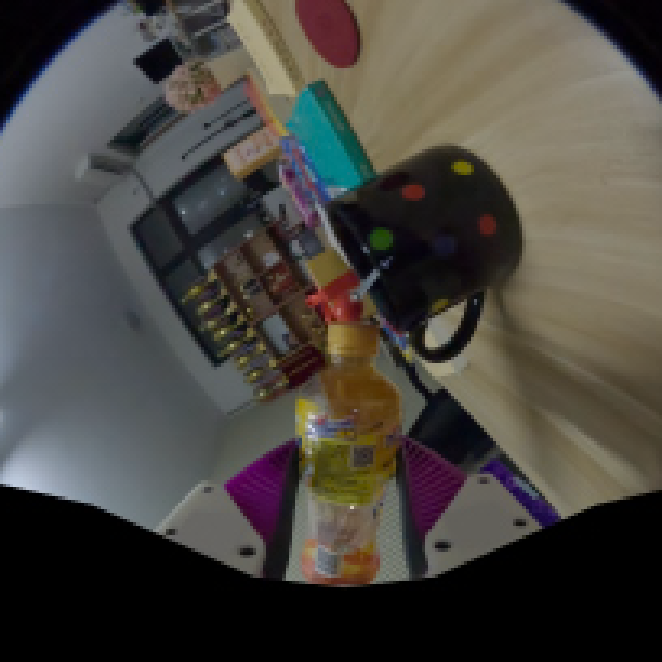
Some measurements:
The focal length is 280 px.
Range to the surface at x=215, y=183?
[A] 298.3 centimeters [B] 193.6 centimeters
A

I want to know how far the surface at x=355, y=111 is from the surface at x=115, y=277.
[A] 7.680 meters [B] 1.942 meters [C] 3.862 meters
C

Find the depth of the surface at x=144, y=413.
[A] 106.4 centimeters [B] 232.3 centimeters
B

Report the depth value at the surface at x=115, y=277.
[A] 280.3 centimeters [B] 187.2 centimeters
A

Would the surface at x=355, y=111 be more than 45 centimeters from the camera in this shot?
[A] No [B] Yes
A

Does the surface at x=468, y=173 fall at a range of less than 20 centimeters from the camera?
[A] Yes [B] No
A

